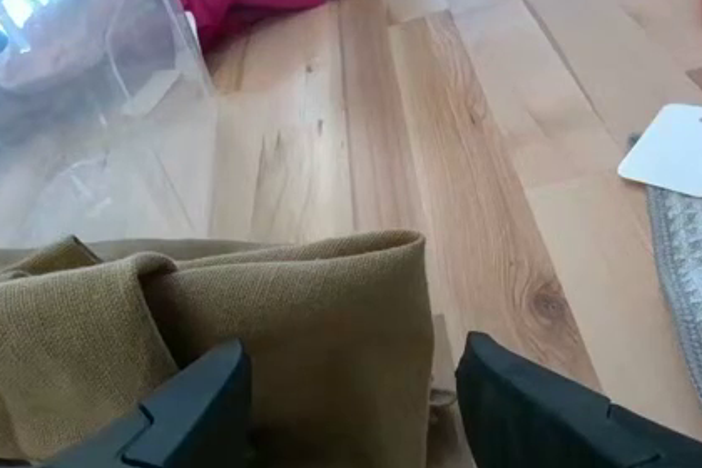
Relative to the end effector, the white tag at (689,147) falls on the right.
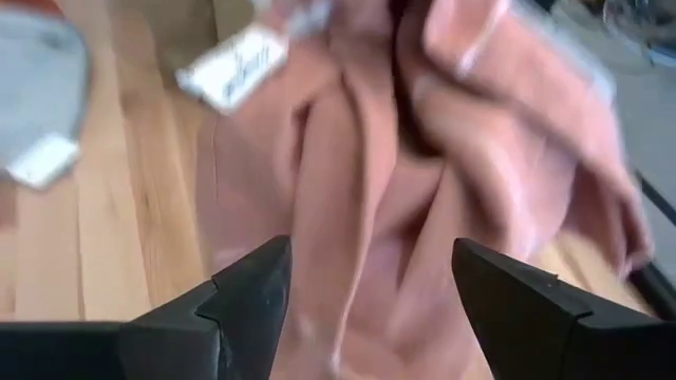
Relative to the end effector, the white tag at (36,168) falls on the left.
